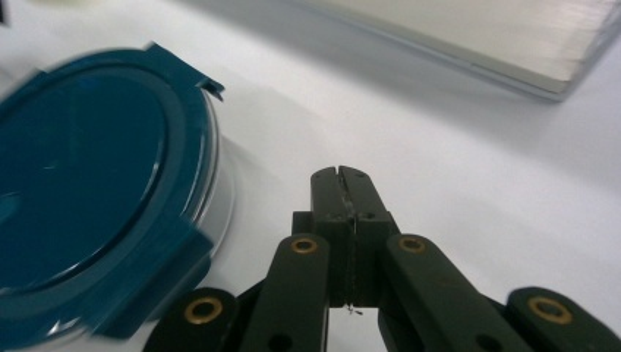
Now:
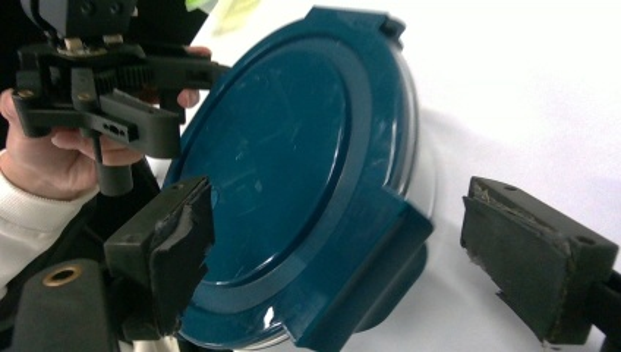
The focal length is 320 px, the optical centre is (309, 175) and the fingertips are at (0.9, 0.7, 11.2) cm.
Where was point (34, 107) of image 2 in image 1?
out of view
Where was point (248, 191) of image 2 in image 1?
[58, 201]
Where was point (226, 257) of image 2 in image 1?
[20, 263]
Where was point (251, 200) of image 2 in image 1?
[60, 210]
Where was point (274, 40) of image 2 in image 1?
[108, 59]
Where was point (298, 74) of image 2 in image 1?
[126, 102]
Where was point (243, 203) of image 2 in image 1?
[50, 211]
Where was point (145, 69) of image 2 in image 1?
out of view
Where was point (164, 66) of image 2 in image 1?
out of view
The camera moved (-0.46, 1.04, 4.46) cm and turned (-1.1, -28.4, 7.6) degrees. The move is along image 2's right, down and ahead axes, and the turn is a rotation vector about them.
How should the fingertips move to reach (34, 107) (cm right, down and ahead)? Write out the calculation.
Same point in image 1: out of view, so can't triangulate
Estimated depth ~ 16.3 cm
Right of the camera ~ -14.2 cm
Down from the camera ~ -3.5 cm
From the fingertips = (right, down, depth) - fingertips = (-14.2, -3.5, 16.3) - (0.9, 0.7, 11.2) = (-15.1, -4.2, 5.1) cm
Between the fingers? no
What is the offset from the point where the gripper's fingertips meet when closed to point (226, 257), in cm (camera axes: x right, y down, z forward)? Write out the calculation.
Same point in image 1: (20, 263)
Lens distortion: small, but the point shifts too little to triangulate reliably
Estimated depth ~ 12.6 cm
Right of the camera = (x - centre x) * depth / focal length = (226 - 309) * 12.6 / 320 = -3.3 cm
Down from the camera = (y - centre y) * depth / focal length = (257 - 175) * 12.6 / 320 = 3.2 cm
From the fingertips = (right, down, depth) - fingertips = (-3.3, 3.2, 12.6) - (0.9, 0.7, 11.2) = (-4.2, 2.5, 1.4) cm
Between the fingers? no
